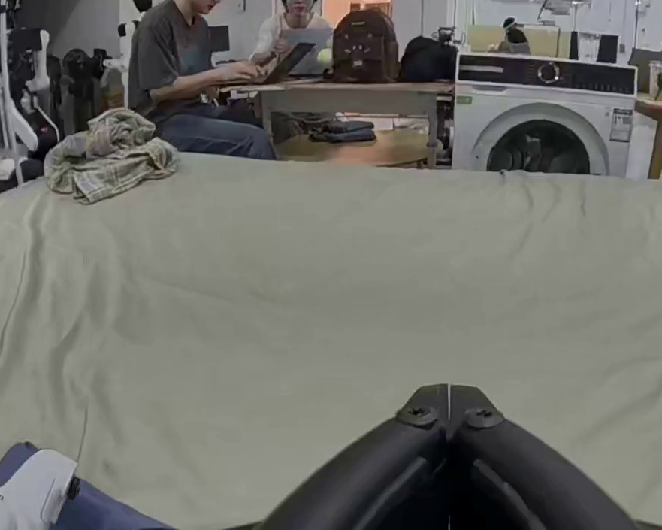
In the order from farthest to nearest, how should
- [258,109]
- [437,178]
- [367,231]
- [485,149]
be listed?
[258,109] > [485,149] > [437,178] > [367,231]

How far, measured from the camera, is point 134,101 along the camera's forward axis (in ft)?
5.07

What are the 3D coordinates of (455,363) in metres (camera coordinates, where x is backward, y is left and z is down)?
(-0.370, -0.109, 0.091)

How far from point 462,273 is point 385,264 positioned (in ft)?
0.33

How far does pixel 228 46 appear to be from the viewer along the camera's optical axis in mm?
5160

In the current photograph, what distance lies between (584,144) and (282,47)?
4.460 feet

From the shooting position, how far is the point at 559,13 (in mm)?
5799

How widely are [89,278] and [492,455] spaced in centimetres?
60.4

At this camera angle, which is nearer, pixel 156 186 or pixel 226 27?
pixel 156 186

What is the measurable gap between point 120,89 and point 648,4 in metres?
8.22

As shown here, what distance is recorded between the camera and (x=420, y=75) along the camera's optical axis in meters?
1.37

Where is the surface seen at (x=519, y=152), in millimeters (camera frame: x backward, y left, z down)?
(-1258, -608, -365)

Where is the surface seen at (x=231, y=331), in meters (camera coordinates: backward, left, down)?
(-0.444, 0.106, 0.069)

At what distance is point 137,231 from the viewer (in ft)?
2.28

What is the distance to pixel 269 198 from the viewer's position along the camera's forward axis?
2.660 feet

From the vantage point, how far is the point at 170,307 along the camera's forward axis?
48.8cm

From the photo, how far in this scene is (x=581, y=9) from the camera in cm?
555.7

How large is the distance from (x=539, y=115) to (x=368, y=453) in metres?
1.32

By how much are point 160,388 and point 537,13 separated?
8101 millimetres

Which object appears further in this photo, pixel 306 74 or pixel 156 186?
pixel 306 74

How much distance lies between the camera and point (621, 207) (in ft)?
2.13

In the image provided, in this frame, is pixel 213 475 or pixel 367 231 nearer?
pixel 213 475

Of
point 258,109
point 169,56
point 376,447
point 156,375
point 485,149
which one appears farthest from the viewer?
point 258,109
